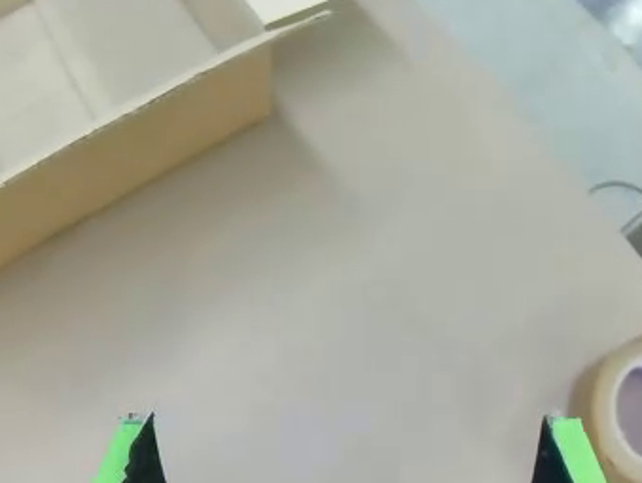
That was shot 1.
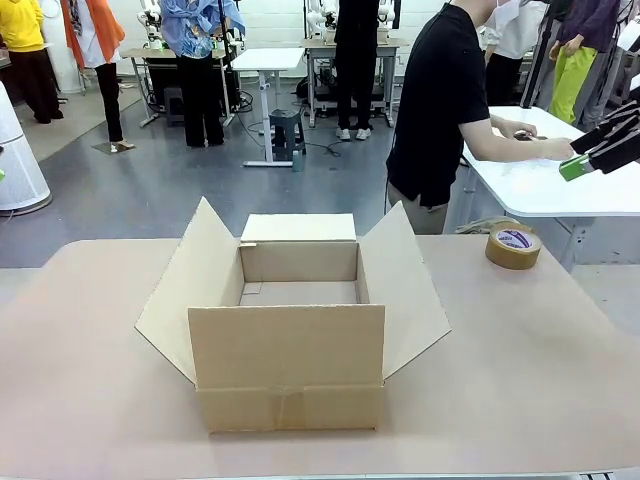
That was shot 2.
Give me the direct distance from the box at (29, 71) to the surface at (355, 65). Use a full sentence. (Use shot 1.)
From the box at (29, 71) to the surface at (355, 65) it is 0.297 m.
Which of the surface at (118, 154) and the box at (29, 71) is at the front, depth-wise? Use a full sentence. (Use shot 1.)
Between the surface at (118, 154) and the box at (29, 71), the lens is nearest to the surface at (118, 154).
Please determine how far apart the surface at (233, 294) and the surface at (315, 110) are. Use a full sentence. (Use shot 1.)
As the crow flies, the surface at (233, 294) to the surface at (315, 110) is 0.175 m.
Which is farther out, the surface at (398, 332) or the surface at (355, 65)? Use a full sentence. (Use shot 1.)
Between the surface at (398, 332) and the surface at (355, 65), the more distant from the lens is the surface at (355, 65).
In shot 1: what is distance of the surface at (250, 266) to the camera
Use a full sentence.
From the lens, the surface at (250, 266) is about 0.515 m away.
